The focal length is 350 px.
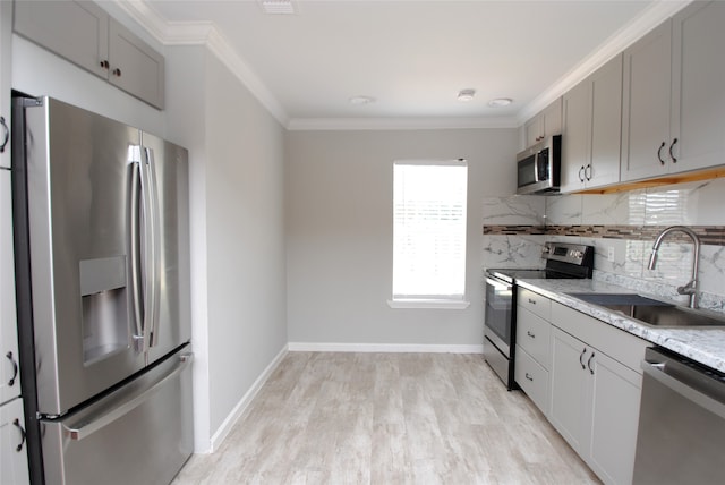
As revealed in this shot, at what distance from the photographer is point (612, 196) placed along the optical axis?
2.70 meters

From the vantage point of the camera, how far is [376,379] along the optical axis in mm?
3312

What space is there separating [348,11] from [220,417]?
2549 mm

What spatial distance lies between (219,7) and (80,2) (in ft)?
2.03

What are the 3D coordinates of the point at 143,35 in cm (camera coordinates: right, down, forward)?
(-117, -110, 189)

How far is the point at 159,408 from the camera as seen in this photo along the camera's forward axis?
70.8 inches

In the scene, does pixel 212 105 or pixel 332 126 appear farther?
pixel 332 126

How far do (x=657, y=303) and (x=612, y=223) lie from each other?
819mm

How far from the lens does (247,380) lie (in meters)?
2.79

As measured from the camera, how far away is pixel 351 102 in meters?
3.30

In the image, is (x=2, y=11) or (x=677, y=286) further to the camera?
(x=677, y=286)

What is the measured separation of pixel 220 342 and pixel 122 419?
0.75m

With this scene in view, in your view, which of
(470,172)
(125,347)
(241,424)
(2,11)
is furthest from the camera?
(470,172)

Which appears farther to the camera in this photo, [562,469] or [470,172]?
[470,172]

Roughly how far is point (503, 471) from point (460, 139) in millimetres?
3075

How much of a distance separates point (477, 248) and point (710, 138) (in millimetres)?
2407

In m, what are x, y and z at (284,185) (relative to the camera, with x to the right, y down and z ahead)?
(-0.86, -0.63, 3.92)

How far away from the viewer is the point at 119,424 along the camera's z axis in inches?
60.4

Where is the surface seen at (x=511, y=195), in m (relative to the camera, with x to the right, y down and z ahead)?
(1.62, -0.51, 3.85)

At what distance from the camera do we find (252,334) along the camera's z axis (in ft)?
9.47

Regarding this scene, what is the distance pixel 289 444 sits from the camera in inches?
90.9

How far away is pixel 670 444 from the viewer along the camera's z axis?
1.40 m

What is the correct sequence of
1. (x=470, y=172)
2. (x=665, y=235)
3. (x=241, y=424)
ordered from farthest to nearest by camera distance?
(x=470, y=172)
(x=241, y=424)
(x=665, y=235)
